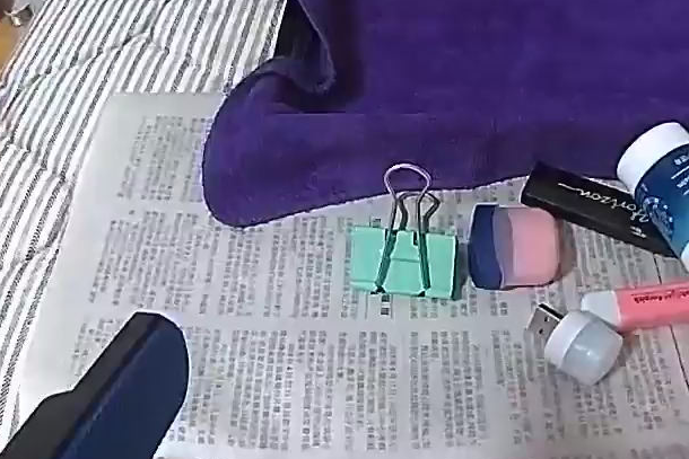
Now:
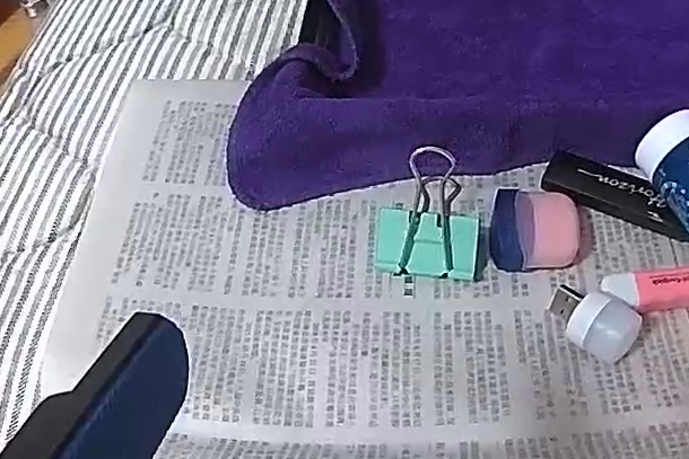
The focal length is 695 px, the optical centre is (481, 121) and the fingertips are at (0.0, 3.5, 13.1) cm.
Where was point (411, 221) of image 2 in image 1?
[387, 239]
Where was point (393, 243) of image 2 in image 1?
[369, 261]
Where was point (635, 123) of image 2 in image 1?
[618, 136]
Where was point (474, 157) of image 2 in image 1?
[452, 172]
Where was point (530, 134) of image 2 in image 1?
[509, 149]
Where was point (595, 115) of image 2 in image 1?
[577, 128]
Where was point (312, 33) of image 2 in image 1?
[288, 45]
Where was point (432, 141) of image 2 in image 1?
[407, 157]
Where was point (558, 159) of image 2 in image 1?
[538, 173]
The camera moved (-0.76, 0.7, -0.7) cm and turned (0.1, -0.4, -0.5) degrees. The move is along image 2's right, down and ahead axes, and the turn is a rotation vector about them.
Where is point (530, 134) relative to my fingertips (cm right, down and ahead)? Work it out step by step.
In image 1: (509, 149)
Lens distortion: small
Corrected for the turn = (509, 149) rotated by (-0.1, 0.4, 0.5) degrees = (514, 150)
Disparity in x = 514 - 530 = -16 px
Pixels from centre = 514 - 481 = 33 px
Depth = (focal length · move right - pixels from centre · move ahead) / disparity = (695 · (-0.76) - 33 · (-0.7)) / (-16) = (-528.2 - (-23.1)) / (-16) = -505.1 / (-16) = 31.6 cm
Right of the camera = (x - centre x) · depth / focal length = (530 - 481) · 31.6 / 695 = 2.2 cm
Down from the camera = (y - centre y) · depth / focal length = (134 - 121) · 31.6 / 695 = 0.6 cm
Offset = (right, down, depth) - fingertips = (2.2, 0.6, 31.6) - (0.0, 3.5, 13.1) = (2.2, -2.9, 18.5) cm
Between the fingers? no
